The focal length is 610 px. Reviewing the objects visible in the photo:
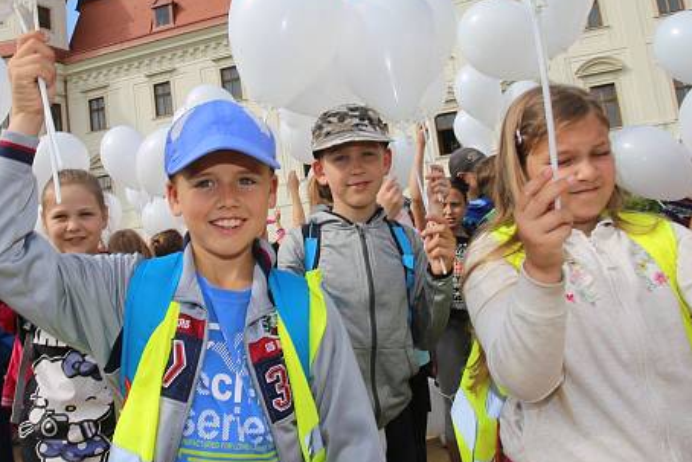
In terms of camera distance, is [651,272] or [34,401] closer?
[651,272]

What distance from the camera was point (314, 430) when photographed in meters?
1.38

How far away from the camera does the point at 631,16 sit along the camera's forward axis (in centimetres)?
1937

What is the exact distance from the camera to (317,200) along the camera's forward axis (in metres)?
3.18

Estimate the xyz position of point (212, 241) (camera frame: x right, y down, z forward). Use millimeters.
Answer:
(-317, 24, 1424)

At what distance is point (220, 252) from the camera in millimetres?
1417

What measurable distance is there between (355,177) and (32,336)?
144 cm

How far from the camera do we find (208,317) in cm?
140

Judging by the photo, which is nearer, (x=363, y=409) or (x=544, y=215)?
(x=544, y=215)

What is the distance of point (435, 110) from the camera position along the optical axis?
489 centimetres

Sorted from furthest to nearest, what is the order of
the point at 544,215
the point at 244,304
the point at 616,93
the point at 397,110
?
the point at 616,93 → the point at 397,110 → the point at 244,304 → the point at 544,215

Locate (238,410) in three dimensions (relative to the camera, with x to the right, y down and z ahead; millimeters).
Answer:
(-241, 394, 1358)

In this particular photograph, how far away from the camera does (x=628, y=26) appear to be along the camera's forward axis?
19.4 meters

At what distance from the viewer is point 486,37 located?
4.79m

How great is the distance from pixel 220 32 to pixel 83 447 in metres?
21.4

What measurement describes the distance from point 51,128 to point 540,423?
137cm

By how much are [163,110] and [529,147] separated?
22.9 m

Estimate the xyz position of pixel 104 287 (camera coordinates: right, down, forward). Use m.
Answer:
(-0.55, 0.13, 1.35)

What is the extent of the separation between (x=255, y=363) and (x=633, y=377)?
2.91 feet

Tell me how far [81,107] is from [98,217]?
23.5 metres

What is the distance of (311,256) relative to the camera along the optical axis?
2.51 meters

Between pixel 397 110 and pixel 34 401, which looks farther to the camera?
pixel 397 110

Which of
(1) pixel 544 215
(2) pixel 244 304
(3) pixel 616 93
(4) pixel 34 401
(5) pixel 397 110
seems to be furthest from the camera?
(3) pixel 616 93
